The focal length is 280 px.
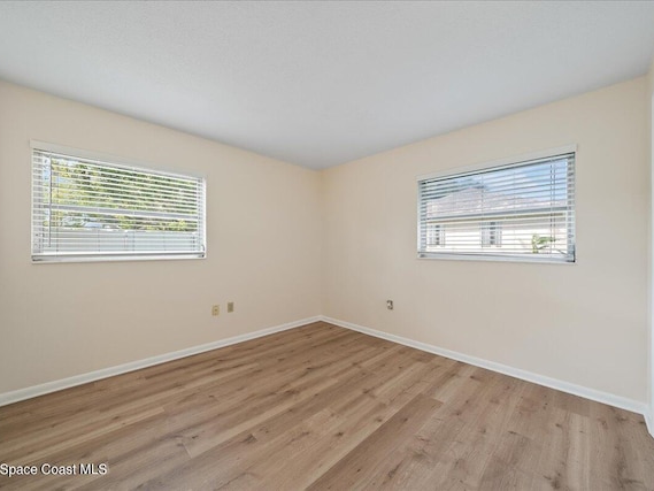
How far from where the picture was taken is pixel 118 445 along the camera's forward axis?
1624 millimetres

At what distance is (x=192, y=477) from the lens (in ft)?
4.63

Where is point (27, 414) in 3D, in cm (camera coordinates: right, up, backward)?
(-209, -117, -189)

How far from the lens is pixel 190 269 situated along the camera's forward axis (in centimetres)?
300

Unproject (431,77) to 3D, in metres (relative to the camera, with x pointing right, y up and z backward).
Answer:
(0.75, 1.21, -2.04)

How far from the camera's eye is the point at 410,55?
181cm

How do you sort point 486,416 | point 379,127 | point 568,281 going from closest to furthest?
point 486,416
point 568,281
point 379,127

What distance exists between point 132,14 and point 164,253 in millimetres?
2019

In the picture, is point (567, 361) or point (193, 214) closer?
point (567, 361)

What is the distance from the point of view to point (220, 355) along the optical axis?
116 inches

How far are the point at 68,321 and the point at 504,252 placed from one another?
12.7 ft

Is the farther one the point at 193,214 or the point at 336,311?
the point at 336,311

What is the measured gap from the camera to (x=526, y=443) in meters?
1.71

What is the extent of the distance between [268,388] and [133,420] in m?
0.93

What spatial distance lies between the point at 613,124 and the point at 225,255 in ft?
12.1

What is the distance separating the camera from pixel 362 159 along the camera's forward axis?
3.87 m

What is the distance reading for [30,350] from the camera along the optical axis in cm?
211

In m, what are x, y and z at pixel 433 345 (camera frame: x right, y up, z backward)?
(1.17, -1.10, -3.12)

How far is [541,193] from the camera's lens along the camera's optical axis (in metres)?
2.48

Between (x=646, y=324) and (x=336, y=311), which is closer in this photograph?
(x=646, y=324)

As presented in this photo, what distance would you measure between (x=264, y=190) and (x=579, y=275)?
3.33 meters

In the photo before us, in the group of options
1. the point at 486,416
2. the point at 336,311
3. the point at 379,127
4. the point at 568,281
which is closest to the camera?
the point at 486,416

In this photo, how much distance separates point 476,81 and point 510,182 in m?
1.03
